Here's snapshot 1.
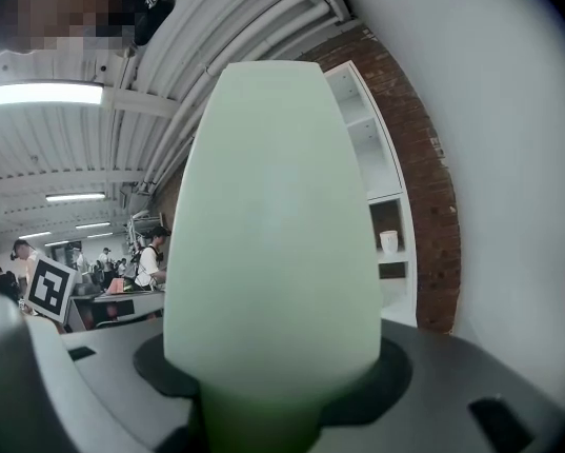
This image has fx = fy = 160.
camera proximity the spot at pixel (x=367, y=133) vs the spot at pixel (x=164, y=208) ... spot at pixel (x=367, y=133)
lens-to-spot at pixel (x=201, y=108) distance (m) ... 1.25
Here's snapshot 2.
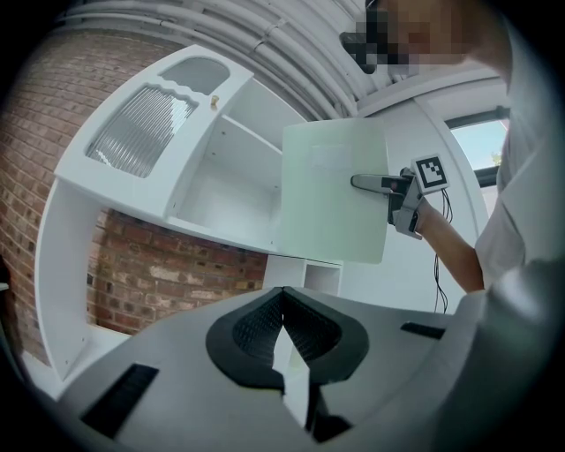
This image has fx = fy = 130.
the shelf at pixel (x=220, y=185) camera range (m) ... 0.52
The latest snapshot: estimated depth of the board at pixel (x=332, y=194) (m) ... 0.28
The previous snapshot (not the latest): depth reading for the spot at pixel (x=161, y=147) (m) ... 1.58
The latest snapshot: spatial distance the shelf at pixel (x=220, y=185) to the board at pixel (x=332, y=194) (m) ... 0.45
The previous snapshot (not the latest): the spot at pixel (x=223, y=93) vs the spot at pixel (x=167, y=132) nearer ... spot at pixel (x=223, y=93)
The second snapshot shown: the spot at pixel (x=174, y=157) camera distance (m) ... 0.21
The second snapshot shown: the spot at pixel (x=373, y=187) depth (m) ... 0.22
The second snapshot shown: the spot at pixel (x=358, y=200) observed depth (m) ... 0.25
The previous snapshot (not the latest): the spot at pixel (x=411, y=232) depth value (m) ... 0.53
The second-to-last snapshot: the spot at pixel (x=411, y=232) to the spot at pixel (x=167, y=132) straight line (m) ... 2.27
